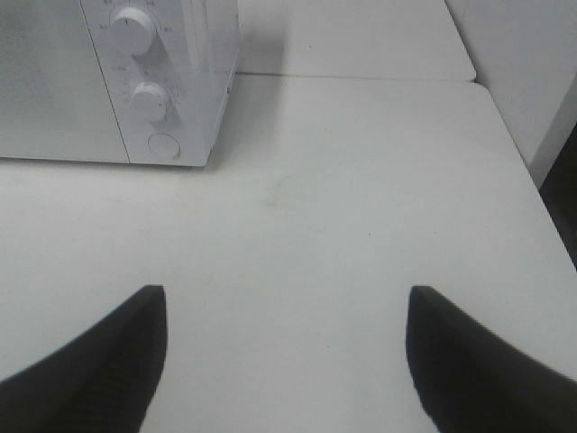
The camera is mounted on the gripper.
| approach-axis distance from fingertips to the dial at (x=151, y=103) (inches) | 14.6 |
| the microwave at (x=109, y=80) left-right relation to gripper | left |
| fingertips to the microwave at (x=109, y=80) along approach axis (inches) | 15.1 |
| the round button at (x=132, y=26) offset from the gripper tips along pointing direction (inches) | 13.3 |
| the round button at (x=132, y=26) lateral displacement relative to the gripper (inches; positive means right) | -5.2 |
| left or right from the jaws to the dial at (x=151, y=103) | left |
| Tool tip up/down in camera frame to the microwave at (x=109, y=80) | up |
